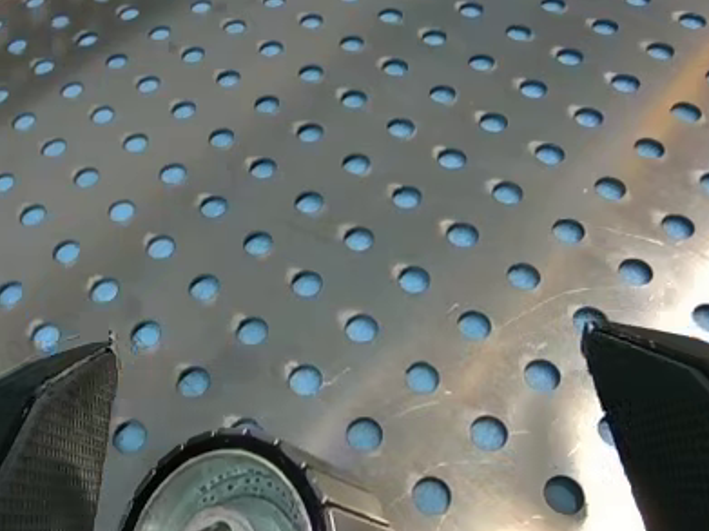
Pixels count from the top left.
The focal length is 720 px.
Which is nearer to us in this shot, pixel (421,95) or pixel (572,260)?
Pixel (572,260).
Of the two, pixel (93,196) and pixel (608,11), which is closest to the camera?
Pixel (93,196).
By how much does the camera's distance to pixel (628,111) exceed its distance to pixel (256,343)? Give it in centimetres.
Approx. 3.3 cm.
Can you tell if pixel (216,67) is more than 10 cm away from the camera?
Yes.
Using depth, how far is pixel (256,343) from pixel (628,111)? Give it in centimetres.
Approx. 11.0 cm.
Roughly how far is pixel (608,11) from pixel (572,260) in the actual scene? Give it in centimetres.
Approx. 8.6 cm.
